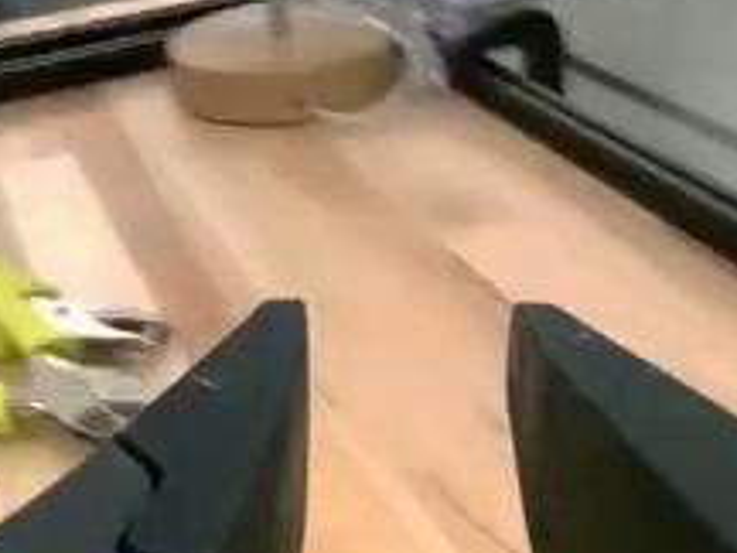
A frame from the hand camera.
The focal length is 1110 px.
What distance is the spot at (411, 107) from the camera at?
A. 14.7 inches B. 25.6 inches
B
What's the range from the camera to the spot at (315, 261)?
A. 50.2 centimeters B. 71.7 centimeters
A
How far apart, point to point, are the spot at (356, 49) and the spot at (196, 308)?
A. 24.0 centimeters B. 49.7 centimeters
A
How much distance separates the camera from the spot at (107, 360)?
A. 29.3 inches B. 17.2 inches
B
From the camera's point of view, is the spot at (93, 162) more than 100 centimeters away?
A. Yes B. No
B
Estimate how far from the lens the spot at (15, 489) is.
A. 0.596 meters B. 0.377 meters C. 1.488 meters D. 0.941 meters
B
